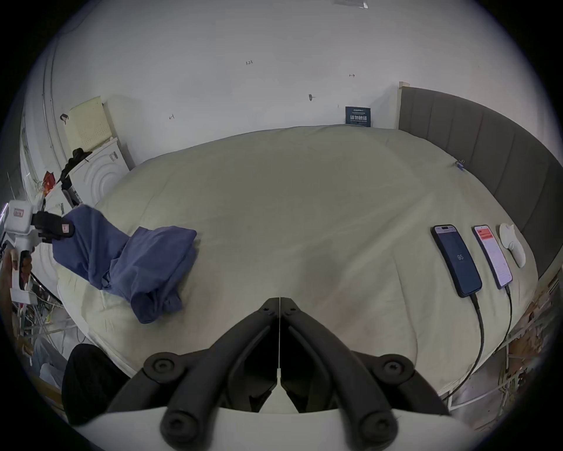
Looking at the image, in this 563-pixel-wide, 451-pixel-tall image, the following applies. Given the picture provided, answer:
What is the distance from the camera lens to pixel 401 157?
1.433 feet

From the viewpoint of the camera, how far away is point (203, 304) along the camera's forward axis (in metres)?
0.200

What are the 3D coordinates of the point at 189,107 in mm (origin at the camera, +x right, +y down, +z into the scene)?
(-625, -801, 831)

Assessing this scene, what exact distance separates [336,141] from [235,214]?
520mm

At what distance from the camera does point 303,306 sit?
189mm

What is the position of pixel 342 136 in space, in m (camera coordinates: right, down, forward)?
(0.272, -0.394, 0.640)

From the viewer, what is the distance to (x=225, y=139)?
36.52 inches

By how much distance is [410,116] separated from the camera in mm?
614

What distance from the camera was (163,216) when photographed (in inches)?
14.33

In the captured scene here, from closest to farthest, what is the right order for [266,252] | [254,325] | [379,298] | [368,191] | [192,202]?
1. [254,325]
2. [379,298]
3. [266,252]
4. [368,191]
5. [192,202]

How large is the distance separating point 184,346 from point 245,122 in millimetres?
1140

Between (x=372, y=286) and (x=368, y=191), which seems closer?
(x=372, y=286)

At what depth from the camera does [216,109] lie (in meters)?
0.857

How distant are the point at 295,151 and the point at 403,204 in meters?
0.397

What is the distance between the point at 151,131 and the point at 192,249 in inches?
53.02

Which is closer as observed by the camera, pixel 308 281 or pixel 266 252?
pixel 308 281

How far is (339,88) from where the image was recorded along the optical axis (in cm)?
74.6
